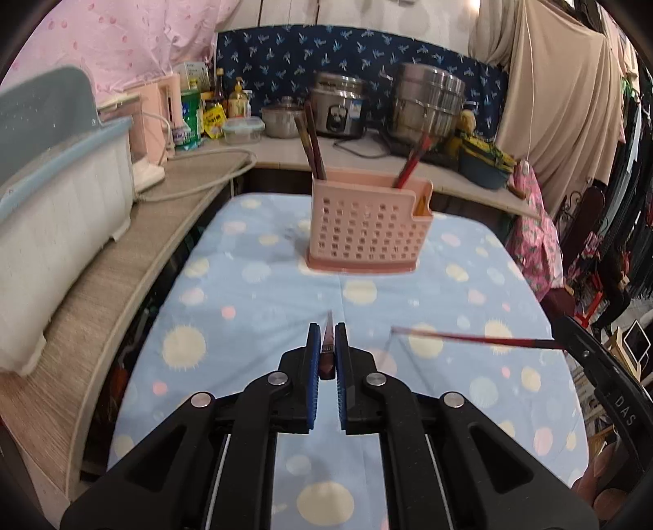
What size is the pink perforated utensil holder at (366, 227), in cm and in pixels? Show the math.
Real span: about 15.6 cm
Opposite edges: (366, 273), (375, 173)
Span in pixels = sqrt((375 - 366)^2 + (273 - 173)^2) = 100 px
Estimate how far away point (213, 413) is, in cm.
6.2
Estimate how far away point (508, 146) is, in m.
0.918
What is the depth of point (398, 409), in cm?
6.3
